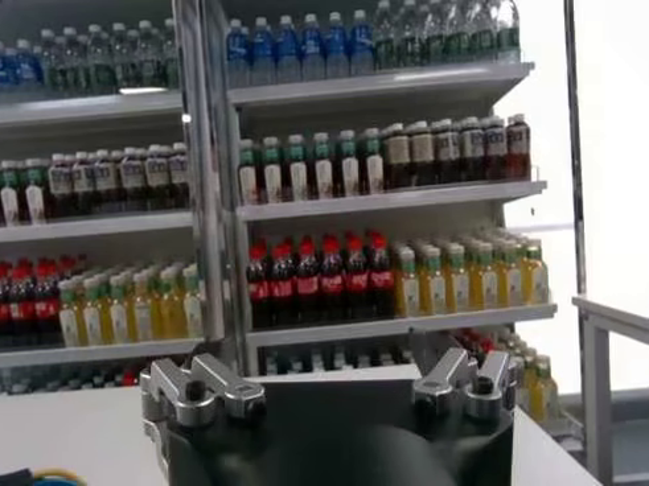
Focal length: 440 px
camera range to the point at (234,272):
123.5 cm
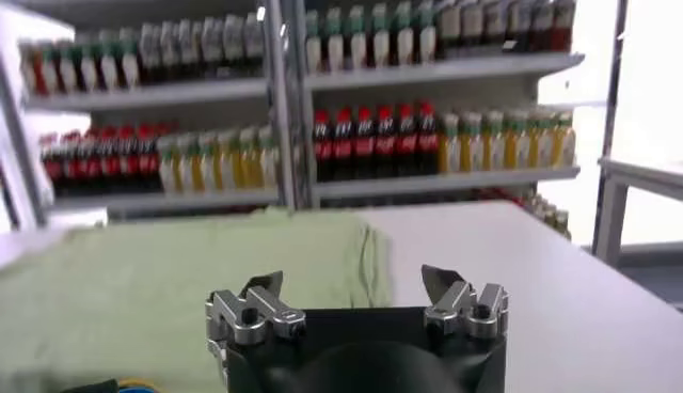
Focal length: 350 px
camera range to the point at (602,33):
119.8 cm
